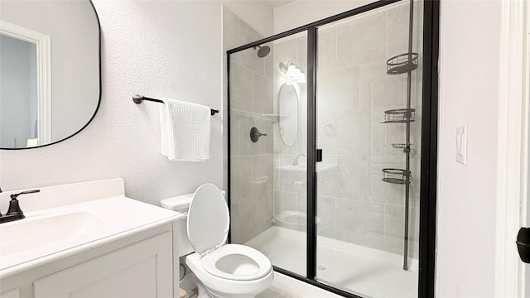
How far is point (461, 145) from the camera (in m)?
0.687
